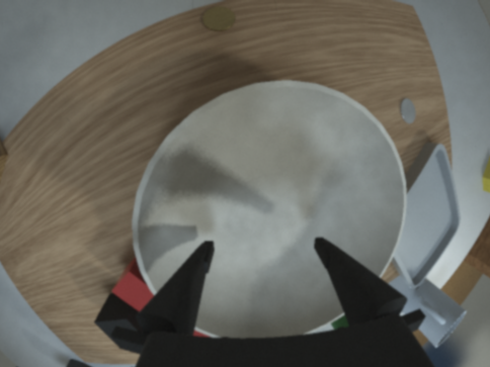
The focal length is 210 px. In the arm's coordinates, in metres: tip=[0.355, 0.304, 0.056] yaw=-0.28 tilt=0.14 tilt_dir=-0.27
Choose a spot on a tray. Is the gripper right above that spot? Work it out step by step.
Tray: pixel (427, 214)
Going straight down, the gripper lands at: (258, 231)
Error right in the image ≈ 0.208 m
Error up in the image ≈ -0.011 m (as if seen from straight overhead; perspective puts the point's pixel above the landing spot)
Image right, in the arm's axes = (cos(yaw), sin(yaw)) = (cos(-0.28), sin(-0.28)) = (0.961, -0.276)
Image up, in the arm's axes = (-sin(yaw), cos(yaw)) = (0.276, 0.961)
Move = error right × image right + error up × image up = 0.208 × (0.961, -0.276) + (-0.011) × (0.276, 0.961) = (0.197, -0.068) m
New position = tip + move = (0.355, 0.304) + (0.197, -0.068) = (0.552, 0.236) m
Length of the move = √(0.197² + (-0.068)²) = 0.208 m
Lined up (within 0.02 m)? 0.208 ≥ 0.02, so no
